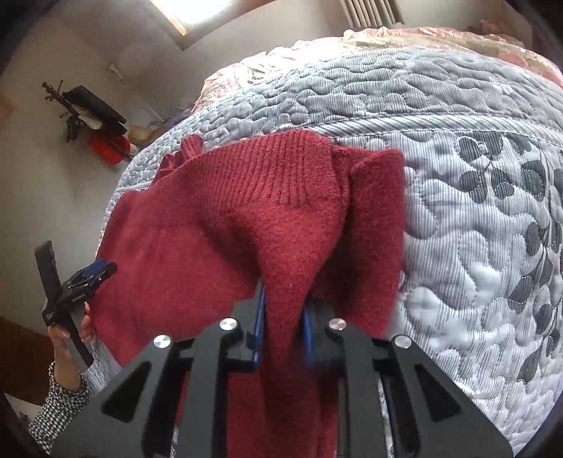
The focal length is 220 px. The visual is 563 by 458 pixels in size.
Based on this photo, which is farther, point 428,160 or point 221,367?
point 428,160

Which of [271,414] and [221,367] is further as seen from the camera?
[271,414]

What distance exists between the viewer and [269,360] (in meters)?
0.096

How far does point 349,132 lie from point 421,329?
13.9 centimetres

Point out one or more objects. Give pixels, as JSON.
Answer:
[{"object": "grey quilt", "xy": [474, 211]}]

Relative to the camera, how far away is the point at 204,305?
0.499 feet

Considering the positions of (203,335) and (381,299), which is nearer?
(203,335)

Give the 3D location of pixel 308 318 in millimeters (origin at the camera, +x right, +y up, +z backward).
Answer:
(11, -37, -87)

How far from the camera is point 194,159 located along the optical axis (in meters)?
0.200

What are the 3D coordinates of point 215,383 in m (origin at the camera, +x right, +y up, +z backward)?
(-0.019, -0.043, -0.049)

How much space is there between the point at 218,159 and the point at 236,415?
20.7cm

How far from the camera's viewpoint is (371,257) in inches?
4.19

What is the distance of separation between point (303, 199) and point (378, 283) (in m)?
0.063

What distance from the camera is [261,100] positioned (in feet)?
0.684

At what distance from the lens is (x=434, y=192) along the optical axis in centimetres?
10.4

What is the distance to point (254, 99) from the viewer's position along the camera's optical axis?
0.215m

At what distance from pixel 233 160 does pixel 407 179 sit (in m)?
0.130

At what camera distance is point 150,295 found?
0.647ft
